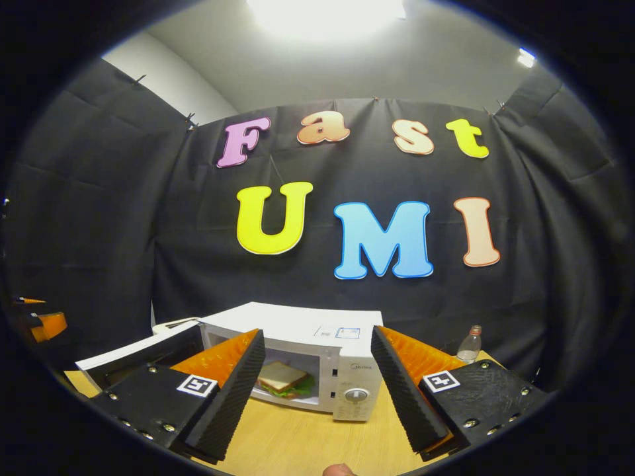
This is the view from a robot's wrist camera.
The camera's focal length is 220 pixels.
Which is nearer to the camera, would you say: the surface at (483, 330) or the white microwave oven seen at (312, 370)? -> the white microwave oven seen at (312, 370)
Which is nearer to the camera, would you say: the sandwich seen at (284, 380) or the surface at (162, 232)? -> the sandwich seen at (284, 380)
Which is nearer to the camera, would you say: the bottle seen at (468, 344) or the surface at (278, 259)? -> the bottle seen at (468, 344)
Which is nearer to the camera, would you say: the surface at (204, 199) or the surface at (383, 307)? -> the surface at (383, 307)
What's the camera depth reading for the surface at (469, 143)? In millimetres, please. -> 704 millimeters
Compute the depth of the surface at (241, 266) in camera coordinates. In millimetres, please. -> 773 millimeters
